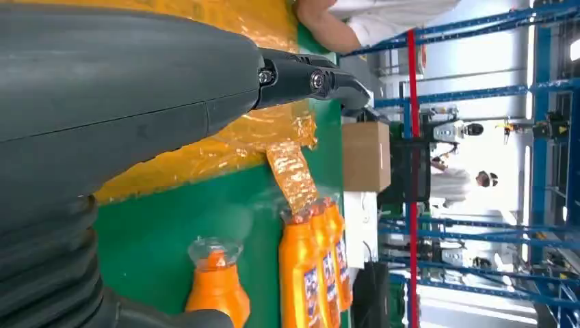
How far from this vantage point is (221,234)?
0.43m

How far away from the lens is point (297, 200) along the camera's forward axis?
55.7 cm

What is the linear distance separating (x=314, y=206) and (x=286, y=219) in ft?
0.26

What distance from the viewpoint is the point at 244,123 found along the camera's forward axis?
18.91 inches

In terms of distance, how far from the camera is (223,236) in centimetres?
43.4

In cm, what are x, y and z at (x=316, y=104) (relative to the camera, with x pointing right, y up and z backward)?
(5.4, 15.6, -74.9)

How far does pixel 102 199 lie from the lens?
277 millimetres

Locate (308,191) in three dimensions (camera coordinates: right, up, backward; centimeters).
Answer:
(2.6, -5.2, -59.2)

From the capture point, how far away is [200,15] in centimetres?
41.5

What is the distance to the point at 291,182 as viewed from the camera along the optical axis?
55.8 centimetres

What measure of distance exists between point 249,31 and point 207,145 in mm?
242

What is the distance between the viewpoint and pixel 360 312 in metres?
1.03

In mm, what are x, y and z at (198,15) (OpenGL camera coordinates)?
(-137, 213, -411)

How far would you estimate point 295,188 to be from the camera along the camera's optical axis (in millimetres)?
561
